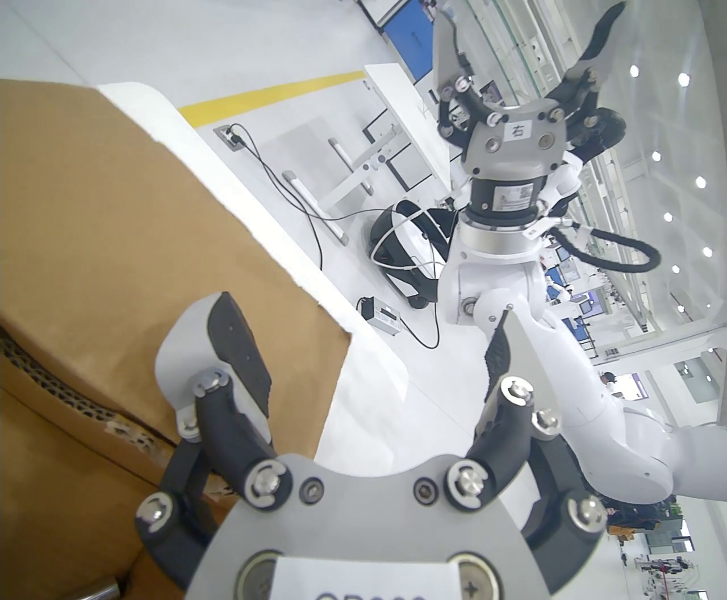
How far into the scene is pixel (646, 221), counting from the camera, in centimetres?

Maybe 632.7 cm.

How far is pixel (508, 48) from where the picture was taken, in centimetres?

It's about 572.7 cm away.

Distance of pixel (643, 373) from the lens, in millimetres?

I'd estimate 5384 mm.

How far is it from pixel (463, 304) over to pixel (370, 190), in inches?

It comes to 78.6 in.

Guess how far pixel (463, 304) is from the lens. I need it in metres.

Maybe 0.282 m.

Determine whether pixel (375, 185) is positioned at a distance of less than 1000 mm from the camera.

no

